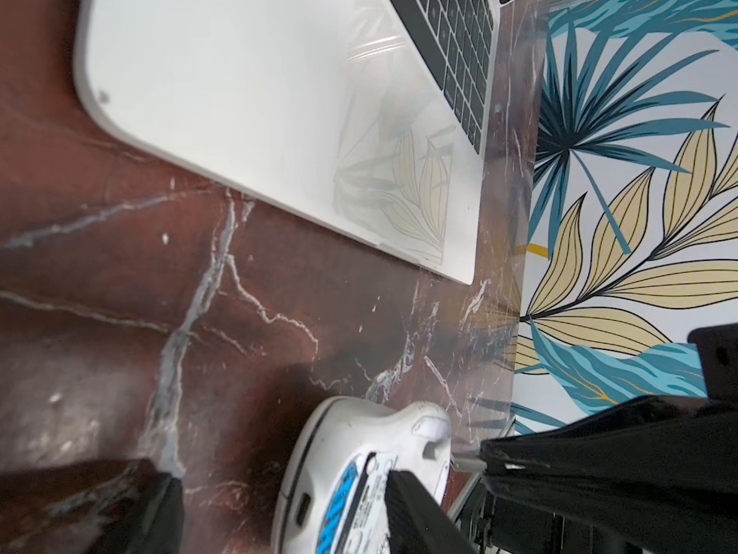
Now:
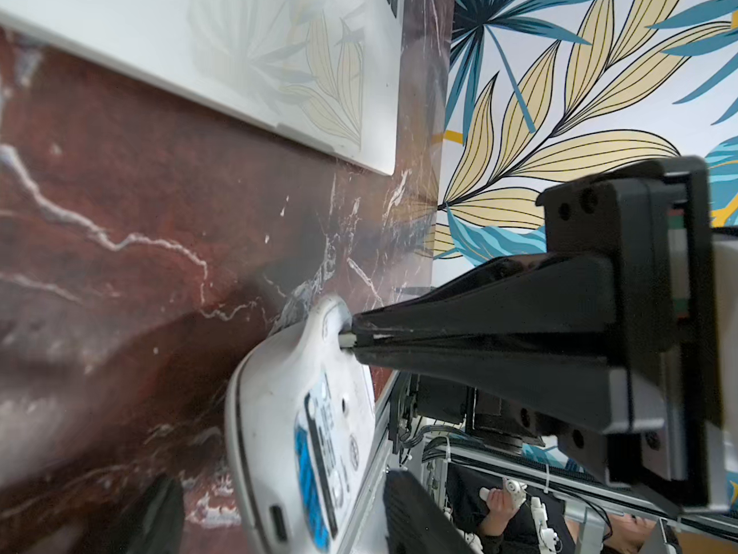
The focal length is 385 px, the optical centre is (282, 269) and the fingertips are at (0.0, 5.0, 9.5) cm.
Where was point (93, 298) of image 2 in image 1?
[252, 354]
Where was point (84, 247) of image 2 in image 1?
[253, 318]
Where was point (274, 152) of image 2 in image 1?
[372, 262]
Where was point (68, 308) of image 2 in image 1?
[239, 357]
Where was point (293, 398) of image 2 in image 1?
[360, 443]
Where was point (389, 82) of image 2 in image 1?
[470, 204]
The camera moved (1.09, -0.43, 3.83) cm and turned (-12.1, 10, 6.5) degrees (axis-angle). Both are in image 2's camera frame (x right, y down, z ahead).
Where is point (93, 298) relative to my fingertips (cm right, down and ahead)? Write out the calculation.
Same point in image 1: (252, 354)
Lens distortion: small
With the camera's turn undone = (252, 354) rotated by (12.1, -10, -6.5) degrees = (190, 279)
Parallax in x = 190 − 93 = 97 px
Pixels from centre = 190 − 282 = -92 px
Depth = (focal length × move right − pixels from centre × move ahead) ÷ parallax = (385 × 1.09 − (-92) × 3.83) ÷ 97 = (419.65 − (-352.36)) ÷ 97 = 772.01 ÷ 97 = 8.0 cm
Right of the camera = (x − centre x) × depth ÷ focal length = (93 − 282) × 8.0 ÷ 385 = -3.9 cm
Down from the camera = (y − centre y) × depth ÷ focal length = (298 − 269) × 8.0 ÷ 385 = 0.6 cm
Offset = (right, down, depth) − fingertips = (-3.9, 0.6, 8.0) − (0.0, 5.0, 9.5) = (-3.9, -4.4, -1.5) cm
Would the fingertips close on that exact spot? no
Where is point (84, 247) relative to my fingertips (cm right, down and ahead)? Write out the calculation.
Same point in image 1: (253, 318)
Lens distortion: small
With the camera's turn undone = (253, 318) rotated by (12.1, -10, -6.5) degrees = (185, 243)
Parallax in x = 185 − 84 = 101 px
Pixels from centre = 185 − 282 = -97 px
Depth = (focal length × move right − pixels from centre × move ahead) ÷ parallax = (385 × 1.09 − (-97) × 3.83) ÷ 101 = (419.65 − (-371.51)) ÷ 101 = 791.16 ÷ 101 = 7.8 cm
Right of the camera = (x − centre x) × depth ÷ focal length = (84 − 282) × 7.8 ÷ 385 = -4.0 cm
Down from the camera = (y − centre y) × depth ÷ focal length = (247 − 269) × 7.8 ÷ 385 = -0.4 cm
Offset = (right, down, depth) − fingertips = (-4.0, -0.4, 7.8) − (0.0, 5.0, 9.5) = (-4.0, -5.4, -1.7) cm
Would the fingertips close on that exact spot? no
